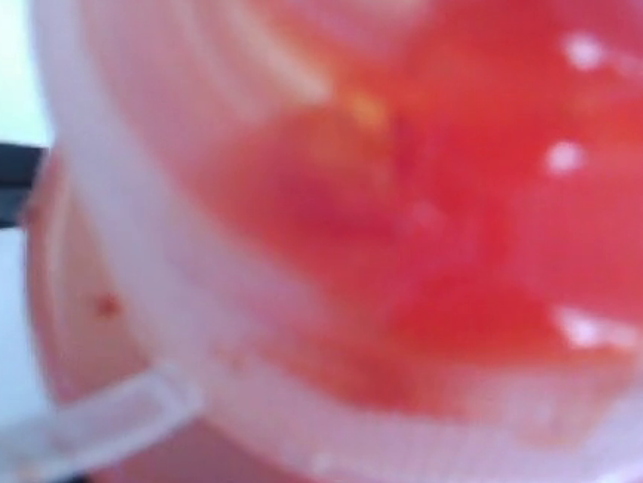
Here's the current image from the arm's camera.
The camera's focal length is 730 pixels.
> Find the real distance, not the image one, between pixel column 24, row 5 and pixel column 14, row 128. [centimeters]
6
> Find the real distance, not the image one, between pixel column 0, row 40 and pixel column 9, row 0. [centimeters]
2
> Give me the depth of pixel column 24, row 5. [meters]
0.28
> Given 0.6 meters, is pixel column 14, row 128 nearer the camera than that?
Yes
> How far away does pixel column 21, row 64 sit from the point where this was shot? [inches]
11
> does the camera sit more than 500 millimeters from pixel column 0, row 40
No
